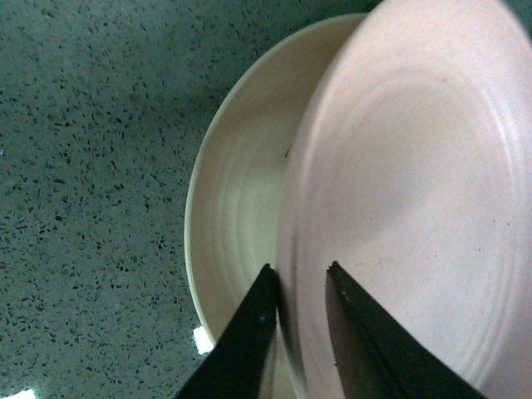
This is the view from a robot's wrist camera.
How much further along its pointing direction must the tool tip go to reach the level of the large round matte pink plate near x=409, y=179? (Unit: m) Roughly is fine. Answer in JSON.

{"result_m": 0.05}

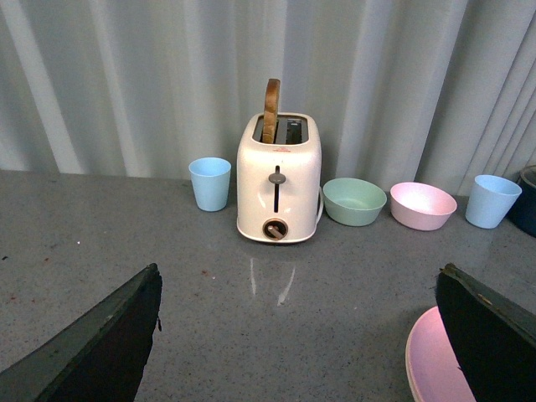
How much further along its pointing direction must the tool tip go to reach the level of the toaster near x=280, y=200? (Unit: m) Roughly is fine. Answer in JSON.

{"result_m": 0.36}

